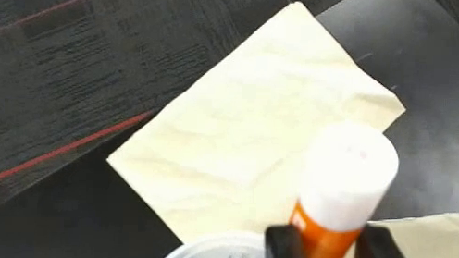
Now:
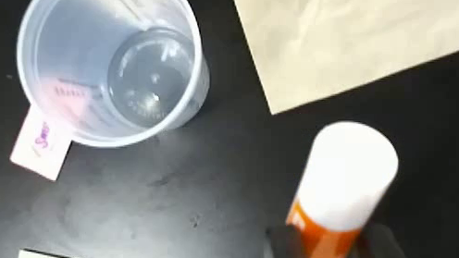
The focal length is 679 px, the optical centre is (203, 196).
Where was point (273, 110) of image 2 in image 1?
out of view
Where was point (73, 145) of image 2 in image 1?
out of view
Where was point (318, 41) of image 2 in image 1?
out of view
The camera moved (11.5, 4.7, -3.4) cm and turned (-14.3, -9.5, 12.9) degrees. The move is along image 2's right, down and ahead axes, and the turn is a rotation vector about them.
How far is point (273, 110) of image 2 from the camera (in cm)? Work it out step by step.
Same point in image 1: out of view, so can't triangulate
Depth by eye ≈ 42.6 cm
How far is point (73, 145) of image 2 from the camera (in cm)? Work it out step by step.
Same point in image 1: out of view, so can't triangulate
Depth by eye ≈ 44.9 cm
